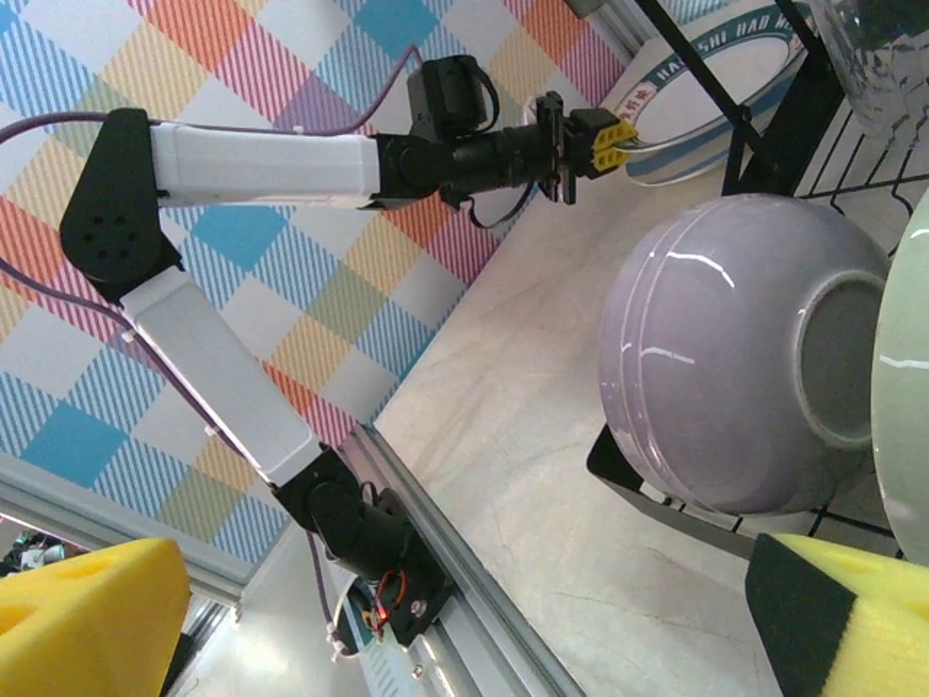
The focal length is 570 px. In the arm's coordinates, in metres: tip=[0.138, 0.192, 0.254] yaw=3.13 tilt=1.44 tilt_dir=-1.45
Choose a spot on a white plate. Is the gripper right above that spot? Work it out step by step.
White plate: pixel (902, 347)
Spot straight below the gripper: below the picture
Error right in the picture ≈ 0.077 m
Error up in the picture ≈ 0.069 m
Picture right, in the arm's axes = (cos(yaw), sin(yaw)) = (cos(3.13), sin(3.13)) = (-1.000, 0.012)
Picture up, in the arm's axes = (-sin(yaw), cos(yaw)) = (-0.012, -1.000)
Move = error right × picture right + error up × picture up = 0.077 × (-1.000, 0.012) + 0.069 × (-0.012, -1.000) = (-0.078, -0.068) m
New position = tip + move = (0.138, 0.192) + (-0.078, -0.068) = (0.060, 0.124) m
Distance to move = √((-0.078)² + (-0.068)²) = 0.103 m
Lined up (within 0.02 m)? 0.103 ≥ 0.02, so no
